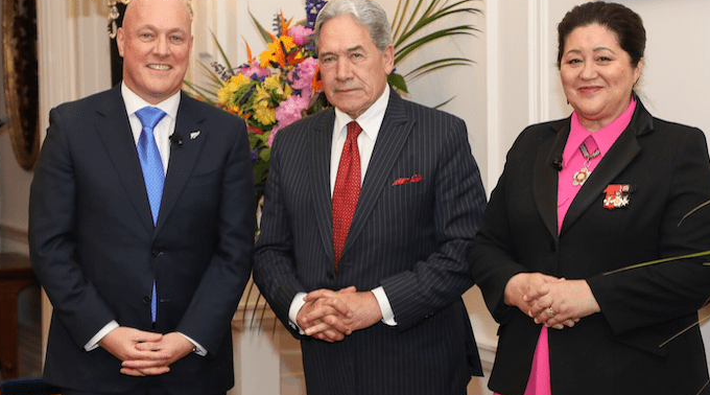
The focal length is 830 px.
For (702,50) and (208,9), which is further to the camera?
(208,9)

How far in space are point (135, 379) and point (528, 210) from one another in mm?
1076

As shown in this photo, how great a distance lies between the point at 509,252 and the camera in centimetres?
207

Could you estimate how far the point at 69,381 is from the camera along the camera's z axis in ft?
6.99

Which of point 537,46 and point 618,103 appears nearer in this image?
point 618,103

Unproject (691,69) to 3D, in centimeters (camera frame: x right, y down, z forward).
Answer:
(91, -35, 224)

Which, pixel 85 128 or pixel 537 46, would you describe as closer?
pixel 85 128

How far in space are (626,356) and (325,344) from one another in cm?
79

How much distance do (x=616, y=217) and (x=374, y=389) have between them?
75 centimetres

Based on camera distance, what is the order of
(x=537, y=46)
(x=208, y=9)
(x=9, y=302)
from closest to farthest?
(x=537, y=46) < (x=208, y=9) < (x=9, y=302)

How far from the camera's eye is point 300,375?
12.2ft

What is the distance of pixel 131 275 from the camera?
2.14 m

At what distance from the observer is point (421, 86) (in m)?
3.21

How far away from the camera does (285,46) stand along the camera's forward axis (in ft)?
9.66

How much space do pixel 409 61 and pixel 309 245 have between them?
1290mm

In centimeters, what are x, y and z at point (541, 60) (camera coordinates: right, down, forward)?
(59, -44, 264)

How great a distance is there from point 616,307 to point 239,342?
7.06 feet

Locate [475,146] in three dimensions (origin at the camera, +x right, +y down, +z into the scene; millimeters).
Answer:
(427, -179, 2940)

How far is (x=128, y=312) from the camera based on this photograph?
7.07ft

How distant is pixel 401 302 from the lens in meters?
2.07

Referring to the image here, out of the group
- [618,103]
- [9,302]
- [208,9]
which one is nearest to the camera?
[618,103]

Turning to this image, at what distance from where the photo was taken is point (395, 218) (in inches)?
84.5

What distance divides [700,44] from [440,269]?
93 cm
